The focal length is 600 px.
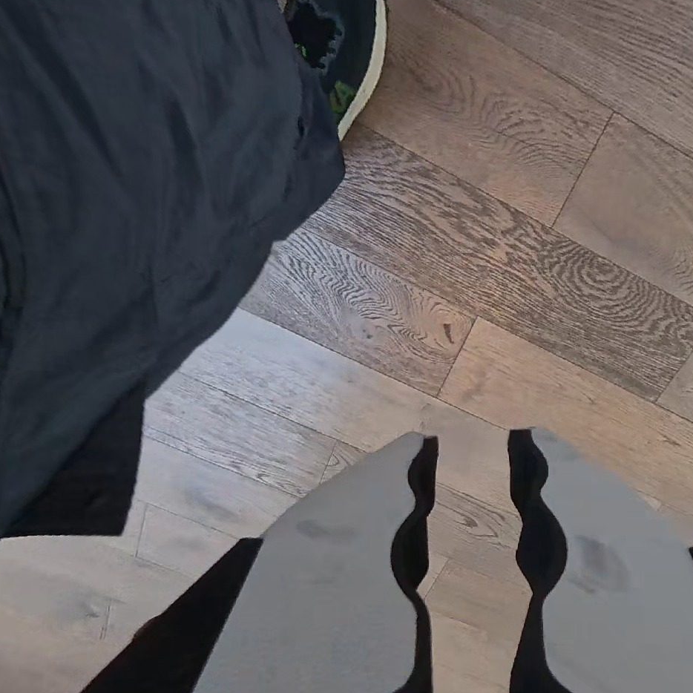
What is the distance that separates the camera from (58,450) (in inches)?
11.46

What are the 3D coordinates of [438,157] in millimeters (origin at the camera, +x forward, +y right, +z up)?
(910, 142, 246)

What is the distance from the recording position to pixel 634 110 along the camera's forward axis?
0.820 m

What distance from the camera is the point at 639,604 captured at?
0.232ft

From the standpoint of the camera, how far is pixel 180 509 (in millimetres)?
1280

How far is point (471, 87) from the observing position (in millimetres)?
870

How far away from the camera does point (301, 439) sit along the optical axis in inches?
45.14

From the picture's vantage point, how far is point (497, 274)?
3.095 ft

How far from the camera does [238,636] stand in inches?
2.99

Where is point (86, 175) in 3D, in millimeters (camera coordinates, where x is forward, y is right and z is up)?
(278, -93, 58)

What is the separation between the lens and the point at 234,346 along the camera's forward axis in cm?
110.5
